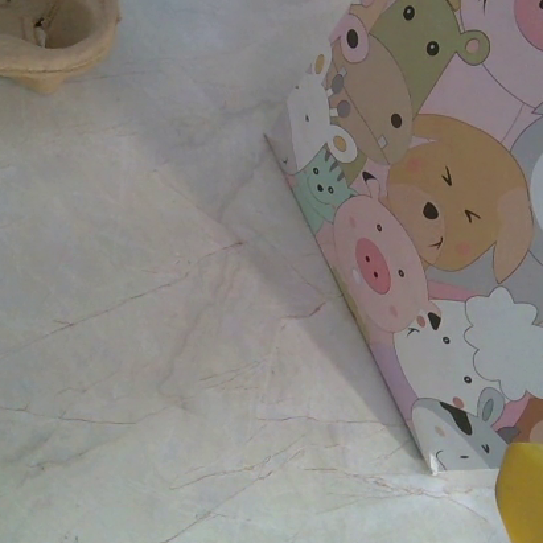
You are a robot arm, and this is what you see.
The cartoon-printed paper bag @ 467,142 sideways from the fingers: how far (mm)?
With respect to the gripper tips, the lateral displacement of the cartoon-printed paper bag @ 467,142 is 86 millimeters to the right.

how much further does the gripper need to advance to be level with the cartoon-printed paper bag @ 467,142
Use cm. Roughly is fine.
Along the gripper's pointing direction, the cartoon-printed paper bag @ 467,142 lies ahead of the fingertips by 13 centimeters.

